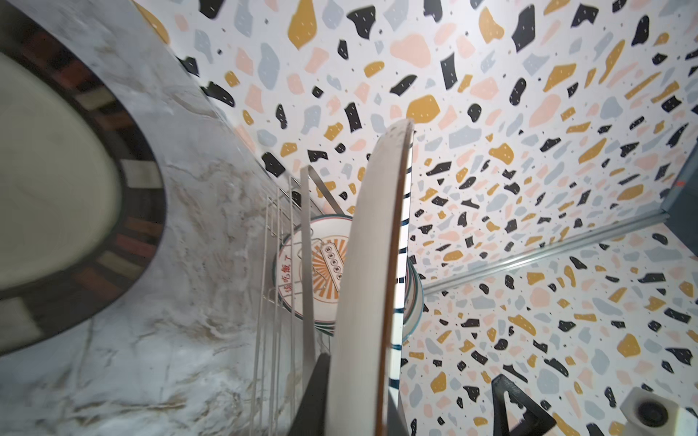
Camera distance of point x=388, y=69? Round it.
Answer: Estimated at 17 in.
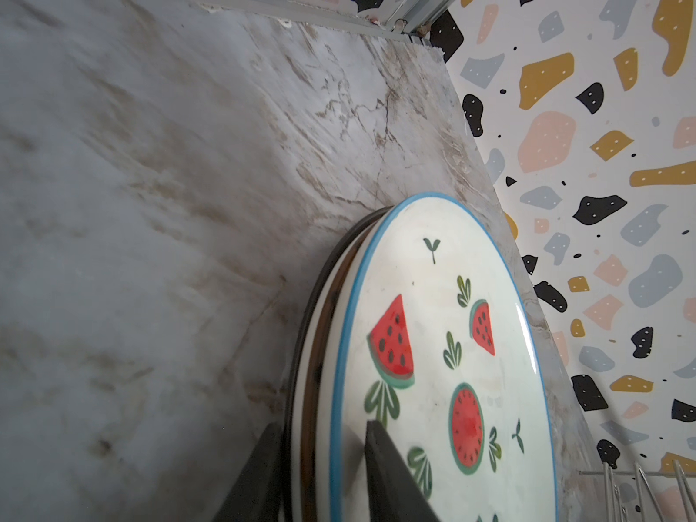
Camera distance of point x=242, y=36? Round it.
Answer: Estimated at 6 in.
